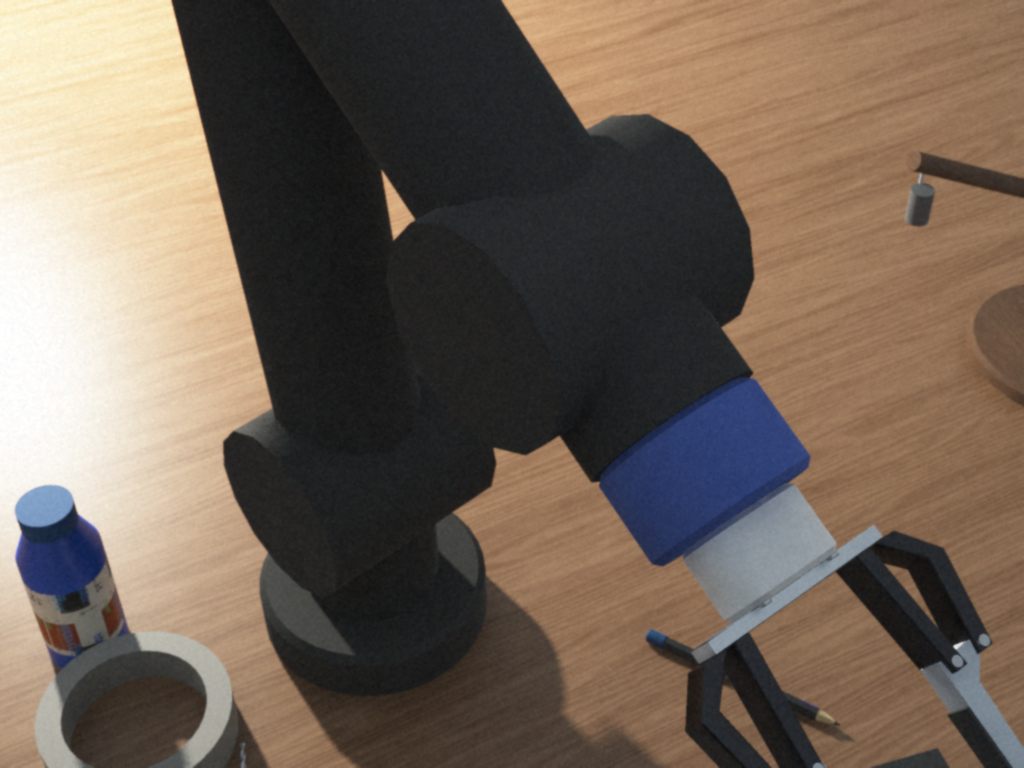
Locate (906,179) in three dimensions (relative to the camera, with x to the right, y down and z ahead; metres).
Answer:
(0.313, -0.162, 1.163)

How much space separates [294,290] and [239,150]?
0.071 m

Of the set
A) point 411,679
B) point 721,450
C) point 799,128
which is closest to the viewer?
point 721,450

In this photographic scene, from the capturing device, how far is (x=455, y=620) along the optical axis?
800mm

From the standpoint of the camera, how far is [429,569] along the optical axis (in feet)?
2.635

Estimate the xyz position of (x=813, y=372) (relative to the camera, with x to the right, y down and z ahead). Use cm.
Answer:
(20.5, -0.8, 99.6)

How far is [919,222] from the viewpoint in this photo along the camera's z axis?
33.52 inches

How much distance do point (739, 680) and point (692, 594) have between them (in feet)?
1.075

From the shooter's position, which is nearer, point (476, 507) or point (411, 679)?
point (411, 679)

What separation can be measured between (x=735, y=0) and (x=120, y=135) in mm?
581

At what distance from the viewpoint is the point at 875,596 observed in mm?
552

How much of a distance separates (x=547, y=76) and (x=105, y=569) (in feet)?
1.304

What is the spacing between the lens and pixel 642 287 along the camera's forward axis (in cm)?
53.0

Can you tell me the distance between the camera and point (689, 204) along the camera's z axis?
545mm

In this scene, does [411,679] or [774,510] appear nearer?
[774,510]

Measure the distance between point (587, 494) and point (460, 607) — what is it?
143 mm

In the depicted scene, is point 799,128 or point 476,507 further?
point 799,128

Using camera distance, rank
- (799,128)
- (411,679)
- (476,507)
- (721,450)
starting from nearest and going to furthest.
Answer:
1. (721,450)
2. (411,679)
3. (476,507)
4. (799,128)

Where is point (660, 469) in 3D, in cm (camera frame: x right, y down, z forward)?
(5.3, 3.1, 52.4)

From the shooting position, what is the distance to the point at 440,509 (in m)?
0.758

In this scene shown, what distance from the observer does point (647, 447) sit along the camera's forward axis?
1.725ft

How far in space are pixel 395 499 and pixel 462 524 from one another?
0.129 meters

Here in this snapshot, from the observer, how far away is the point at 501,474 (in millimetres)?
929
